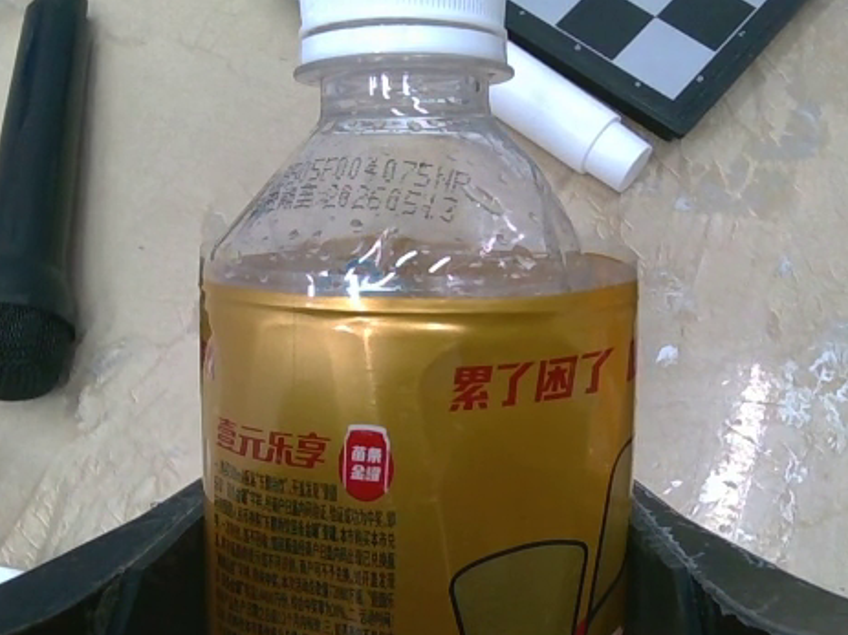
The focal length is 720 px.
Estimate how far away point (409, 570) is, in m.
0.088
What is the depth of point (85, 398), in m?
0.321
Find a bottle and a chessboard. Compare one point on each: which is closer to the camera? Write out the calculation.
Bottle: pixel (418, 359), depth ≈ 8.3 cm
Chessboard: pixel (651, 8), depth ≈ 35.0 cm
Compare the depths: 8.3 < 35.0
Closer: bottle
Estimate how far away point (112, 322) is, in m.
0.333
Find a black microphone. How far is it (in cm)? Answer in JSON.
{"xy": [11, 313], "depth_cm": 29.0}
